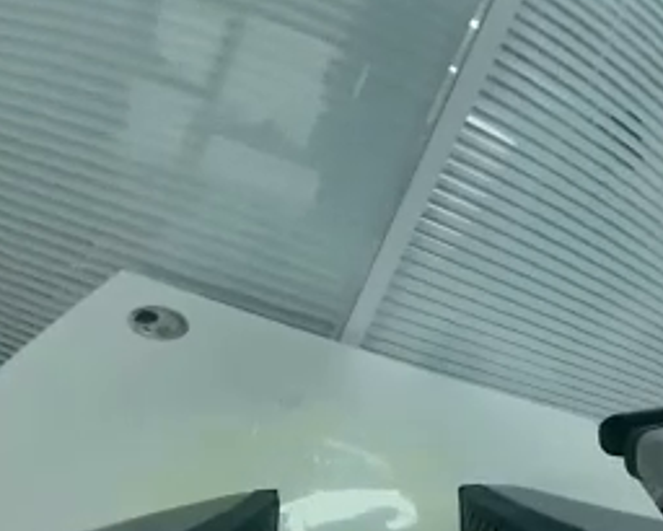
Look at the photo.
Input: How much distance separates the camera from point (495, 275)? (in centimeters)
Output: 53.3cm.
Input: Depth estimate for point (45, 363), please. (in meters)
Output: 0.299m.
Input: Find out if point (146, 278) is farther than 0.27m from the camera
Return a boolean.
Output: True
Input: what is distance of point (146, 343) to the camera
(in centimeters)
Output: 38.1cm.
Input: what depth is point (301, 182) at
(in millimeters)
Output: 483mm.
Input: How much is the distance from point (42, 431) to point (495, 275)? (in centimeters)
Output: 54.8cm.
